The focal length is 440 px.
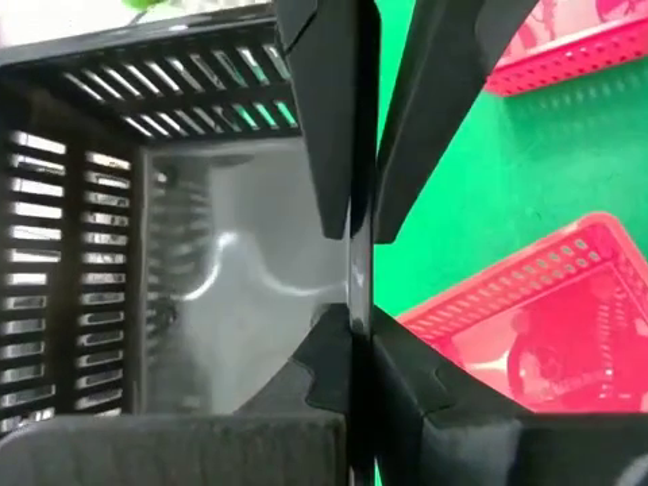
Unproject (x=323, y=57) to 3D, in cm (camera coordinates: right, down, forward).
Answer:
(0.0, -3.3, 7.7)

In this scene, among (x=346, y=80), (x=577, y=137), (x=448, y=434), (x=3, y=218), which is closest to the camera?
(x=448, y=434)

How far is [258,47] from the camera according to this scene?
11.9 cm

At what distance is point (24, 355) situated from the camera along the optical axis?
0.476 ft

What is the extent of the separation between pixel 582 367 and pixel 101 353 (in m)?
0.243

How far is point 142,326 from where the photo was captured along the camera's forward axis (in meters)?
0.178

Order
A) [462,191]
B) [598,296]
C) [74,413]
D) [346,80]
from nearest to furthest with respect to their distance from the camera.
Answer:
[346,80]
[74,413]
[598,296]
[462,191]

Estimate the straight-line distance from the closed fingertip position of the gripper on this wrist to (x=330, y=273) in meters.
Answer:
0.049

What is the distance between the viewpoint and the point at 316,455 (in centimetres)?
3.5

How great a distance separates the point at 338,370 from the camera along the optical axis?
69 mm

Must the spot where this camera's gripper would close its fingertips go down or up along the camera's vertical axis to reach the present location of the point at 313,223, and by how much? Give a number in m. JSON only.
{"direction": "up", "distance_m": 0.027}

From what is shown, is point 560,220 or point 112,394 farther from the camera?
point 560,220

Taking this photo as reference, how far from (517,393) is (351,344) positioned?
8.80 inches

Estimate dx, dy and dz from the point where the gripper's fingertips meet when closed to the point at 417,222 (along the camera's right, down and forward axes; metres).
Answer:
(0.061, -0.036, 0.223)

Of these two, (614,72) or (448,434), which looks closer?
(448,434)

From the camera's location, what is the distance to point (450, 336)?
296 millimetres

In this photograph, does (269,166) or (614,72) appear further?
(614,72)

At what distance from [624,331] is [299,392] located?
23.5 cm

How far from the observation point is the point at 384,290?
0.344 m

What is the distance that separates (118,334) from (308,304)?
0.079m

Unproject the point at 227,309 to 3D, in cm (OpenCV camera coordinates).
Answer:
(-3.7, 2.6, 16.8)

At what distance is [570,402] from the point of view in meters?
0.242

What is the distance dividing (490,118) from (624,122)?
0.081 meters

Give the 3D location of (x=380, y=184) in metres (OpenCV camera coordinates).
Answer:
(0.011, -0.012, 0.089)

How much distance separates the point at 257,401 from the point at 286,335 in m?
0.100

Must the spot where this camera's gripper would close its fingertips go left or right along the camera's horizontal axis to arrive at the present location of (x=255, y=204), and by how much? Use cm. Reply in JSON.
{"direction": "left", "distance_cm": 3.6}

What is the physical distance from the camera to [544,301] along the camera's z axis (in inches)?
10.23
